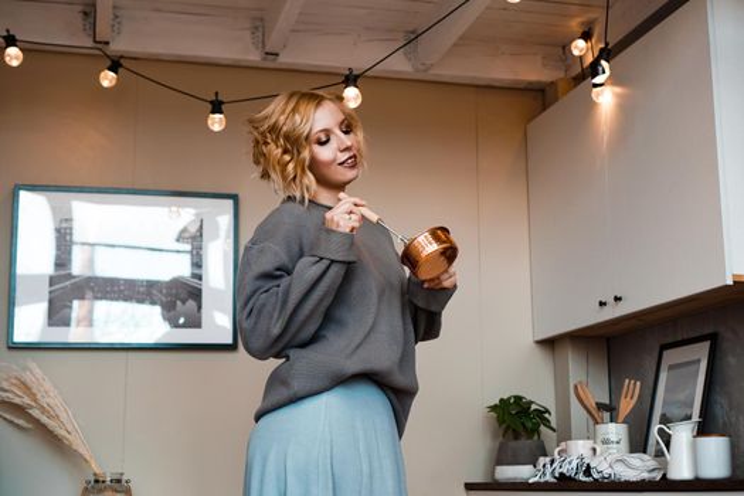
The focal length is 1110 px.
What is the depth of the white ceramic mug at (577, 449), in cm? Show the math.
Edges: (554, 450), (601, 450)
Actual span ≈ 14.8 cm
Span in the image = 601 - 554 = 47 px
Depth = focal length * actual span / span in the image = 1110 * 14.8 / 47 = 349.5 cm
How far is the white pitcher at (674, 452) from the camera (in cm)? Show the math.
Edges: (675, 422), (675, 480)
Actual span ≈ 15.9 cm
Span in the image = 480 - 422 = 58 px
Depth = focal length * actual span / span in the image = 1110 * 15.9 / 58 = 304.3 cm
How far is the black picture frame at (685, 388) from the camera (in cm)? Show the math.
Edges: (683, 338), (662, 456)
Actual span ≈ 38.6 cm
Span in the image = sqrt((683 - 662)^2 + (456 - 338)^2) = 120 px
Depth = focal length * actual span / span in the image = 1110 * 38.6 / 120 = 357.1 cm
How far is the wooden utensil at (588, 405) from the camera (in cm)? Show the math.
Edges: (576, 382), (600, 423)
Actual span ≈ 16.0 cm
Span in the image = sqrt((600 - 576)^2 + (423 - 382)^2) = 48 px
Depth = focal length * actual span / span in the image = 1110 * 16.0 / 48 = 370.0 cm
